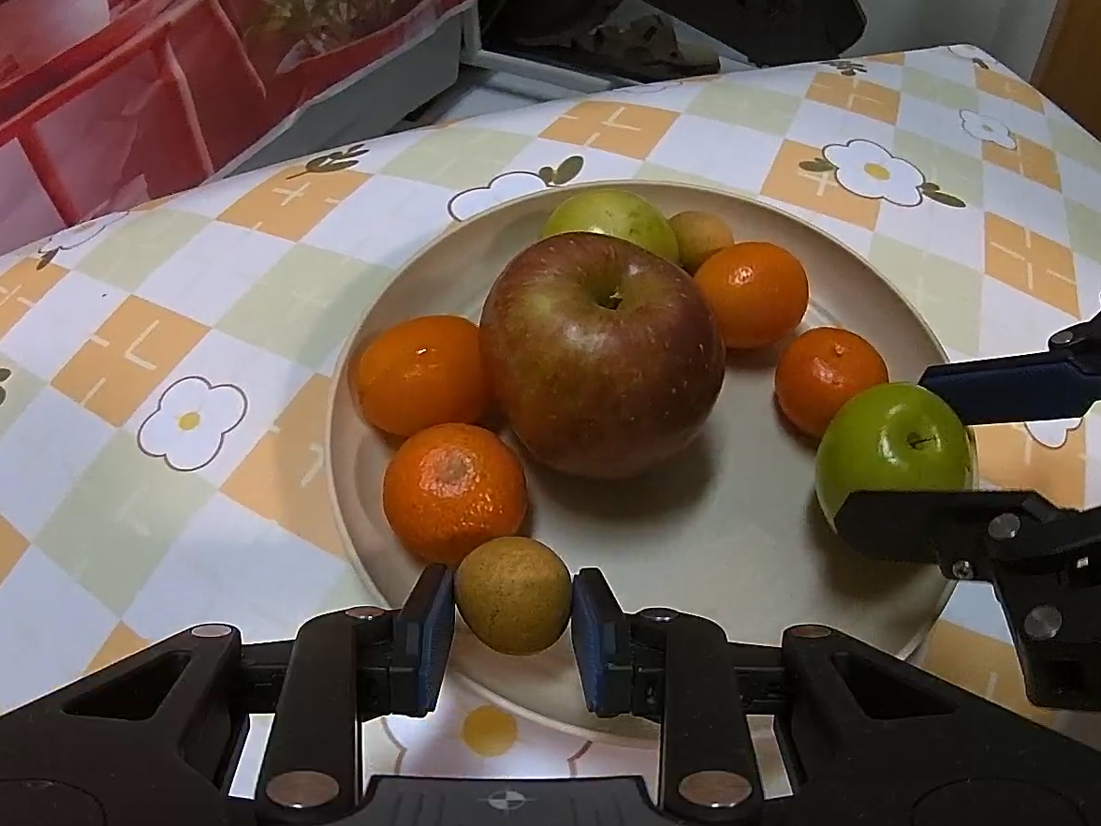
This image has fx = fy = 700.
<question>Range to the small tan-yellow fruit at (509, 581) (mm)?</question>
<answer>I'd say 144 millimetres.</answer>
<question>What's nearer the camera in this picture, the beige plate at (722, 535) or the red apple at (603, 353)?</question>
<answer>The nearer one is the red apple.</answer>
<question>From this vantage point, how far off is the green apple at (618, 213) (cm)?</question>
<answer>The depth is 21.3 centimetres.</answer>
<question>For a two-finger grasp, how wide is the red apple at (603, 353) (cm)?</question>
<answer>My estimate is 5.9 centimetres.</answer>
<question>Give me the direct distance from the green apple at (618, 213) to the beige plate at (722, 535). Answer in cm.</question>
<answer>~10.4 centimetres</answer>
